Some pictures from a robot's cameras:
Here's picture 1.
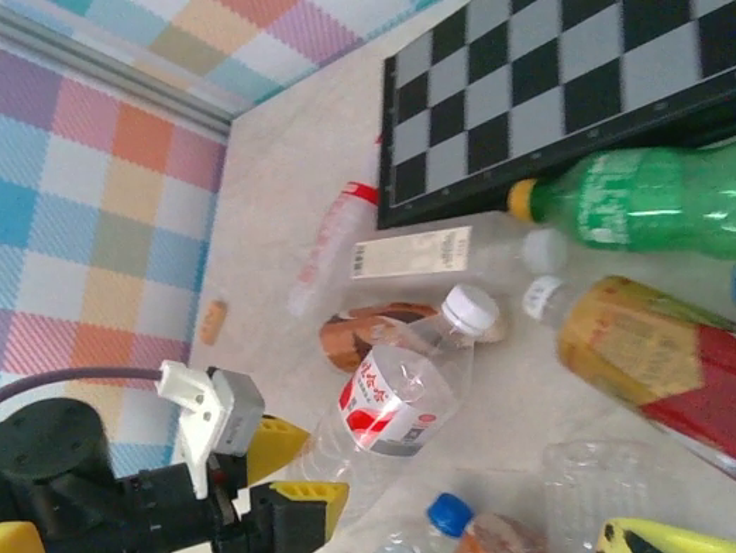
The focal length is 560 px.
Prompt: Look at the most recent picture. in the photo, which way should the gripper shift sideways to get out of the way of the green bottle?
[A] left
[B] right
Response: [A] left

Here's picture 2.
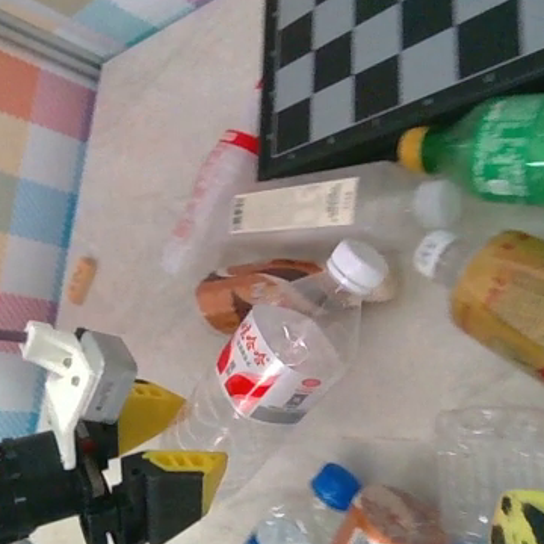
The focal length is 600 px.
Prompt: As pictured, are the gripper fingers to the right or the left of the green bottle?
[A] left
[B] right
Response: [A] left

